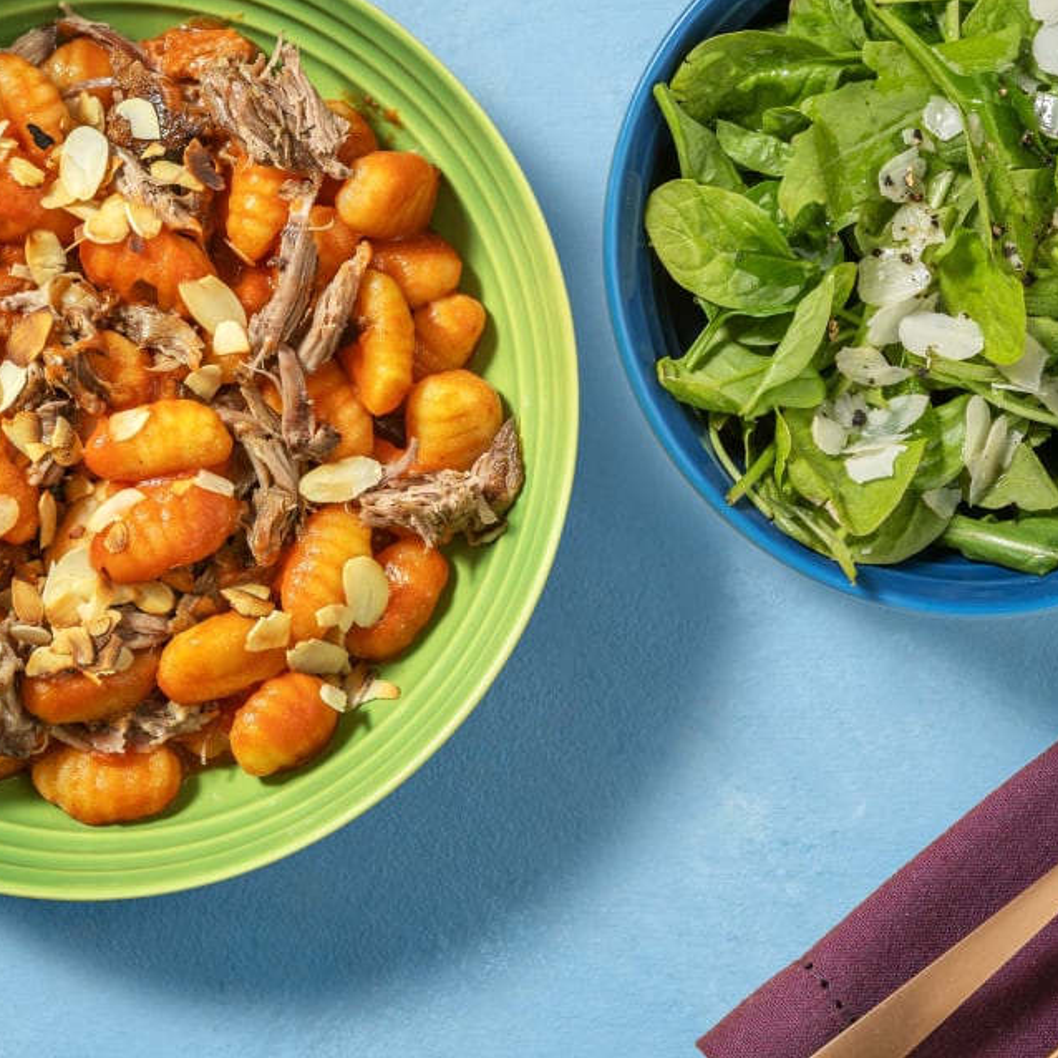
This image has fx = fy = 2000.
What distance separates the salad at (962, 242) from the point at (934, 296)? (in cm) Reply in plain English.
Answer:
Roughly 1.9cm.
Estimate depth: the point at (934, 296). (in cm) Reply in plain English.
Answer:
49.8cm.
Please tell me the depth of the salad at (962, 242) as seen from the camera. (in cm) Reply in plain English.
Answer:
Around 48.5cm.
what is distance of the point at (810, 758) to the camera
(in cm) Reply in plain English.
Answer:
It's about 57.3cm away.
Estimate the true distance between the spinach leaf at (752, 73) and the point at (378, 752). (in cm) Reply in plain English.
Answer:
I get 20.0cm.
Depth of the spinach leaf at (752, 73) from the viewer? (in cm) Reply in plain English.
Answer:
Looks like 50.7cm.
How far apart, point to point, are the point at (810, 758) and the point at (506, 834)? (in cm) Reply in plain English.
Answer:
Just about 9.0cm.
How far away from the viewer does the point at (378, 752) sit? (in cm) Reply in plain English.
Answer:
The camera is 52.5cm from the point at (378, 752).
